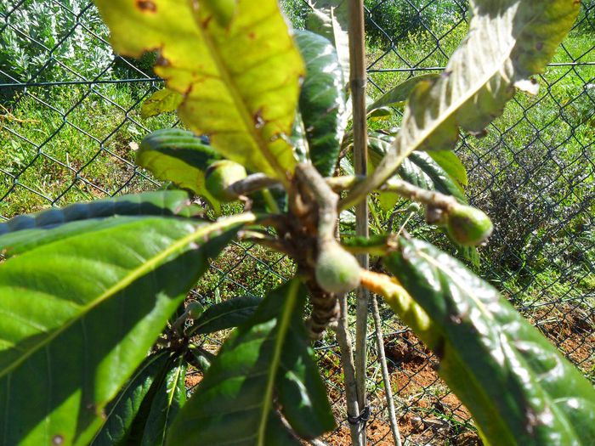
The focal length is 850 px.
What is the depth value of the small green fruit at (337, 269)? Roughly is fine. 34 centimetres
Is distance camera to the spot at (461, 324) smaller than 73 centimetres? Yes
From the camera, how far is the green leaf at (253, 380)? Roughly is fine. 38 centimetres
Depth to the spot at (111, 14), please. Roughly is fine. 33 centimetres
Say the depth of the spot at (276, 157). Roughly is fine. 37 centimetres
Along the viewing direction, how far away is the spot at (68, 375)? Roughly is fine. 35 centimetres
